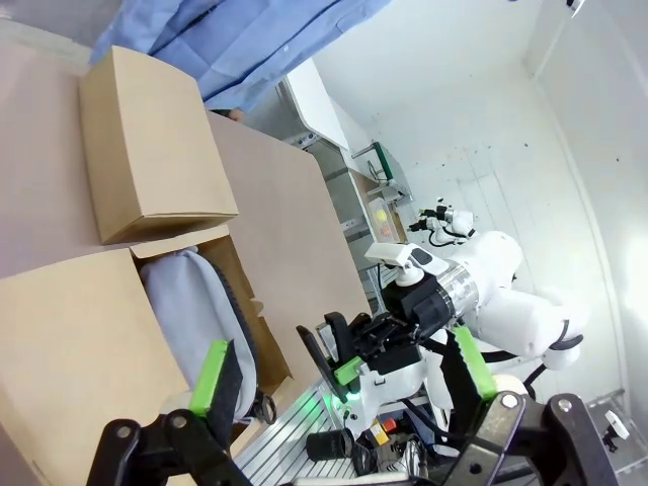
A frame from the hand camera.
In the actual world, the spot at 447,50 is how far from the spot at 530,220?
approximately 165.0cm
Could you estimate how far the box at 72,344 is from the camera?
approximately 21.8cm
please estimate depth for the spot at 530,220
approximately 296.0cm
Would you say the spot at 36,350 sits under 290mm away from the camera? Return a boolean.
true
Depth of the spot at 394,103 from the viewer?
approximately 316.8cm
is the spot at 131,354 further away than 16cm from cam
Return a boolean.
true
